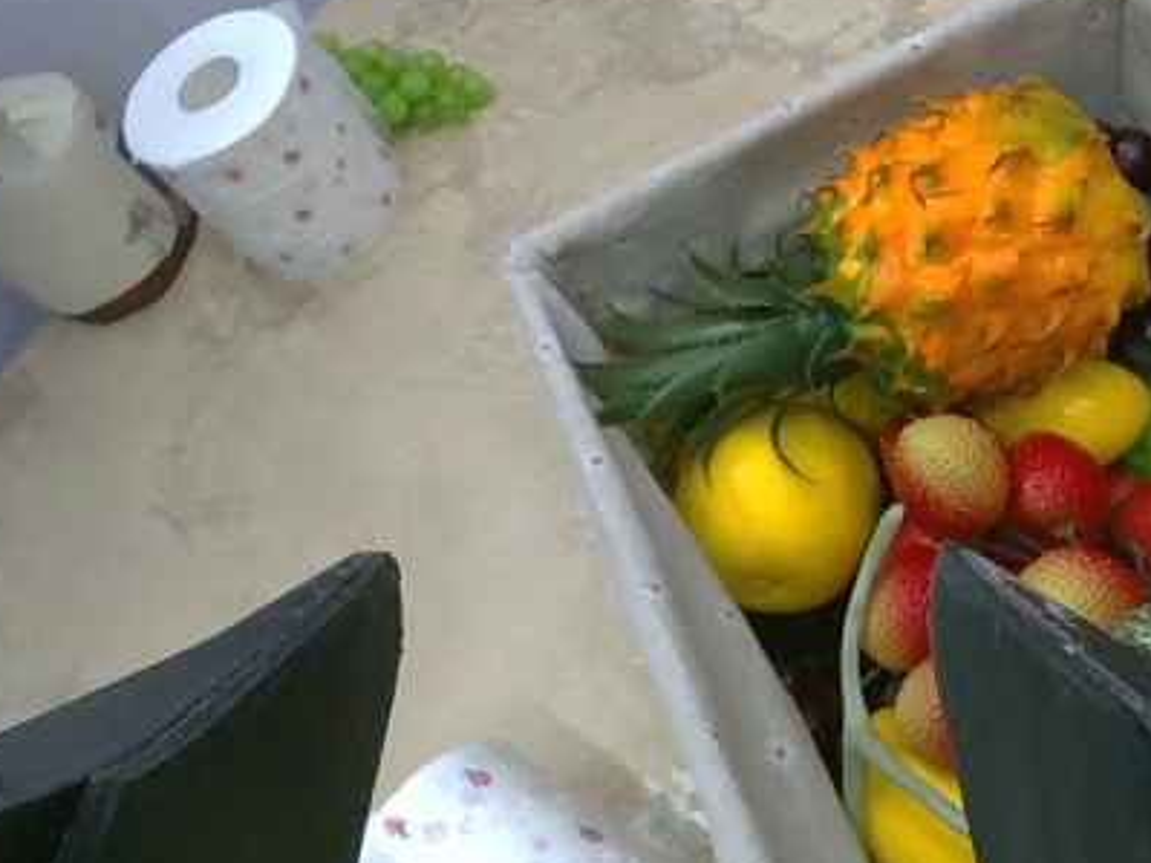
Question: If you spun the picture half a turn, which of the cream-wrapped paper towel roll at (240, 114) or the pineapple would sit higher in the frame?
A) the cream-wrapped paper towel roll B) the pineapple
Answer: B

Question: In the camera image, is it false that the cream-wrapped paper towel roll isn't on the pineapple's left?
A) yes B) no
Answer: A

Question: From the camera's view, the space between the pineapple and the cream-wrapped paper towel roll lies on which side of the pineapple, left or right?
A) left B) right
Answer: A

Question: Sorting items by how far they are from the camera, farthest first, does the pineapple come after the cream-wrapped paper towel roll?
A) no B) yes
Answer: B

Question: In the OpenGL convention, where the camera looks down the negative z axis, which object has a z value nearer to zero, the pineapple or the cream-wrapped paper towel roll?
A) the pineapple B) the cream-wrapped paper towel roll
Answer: A

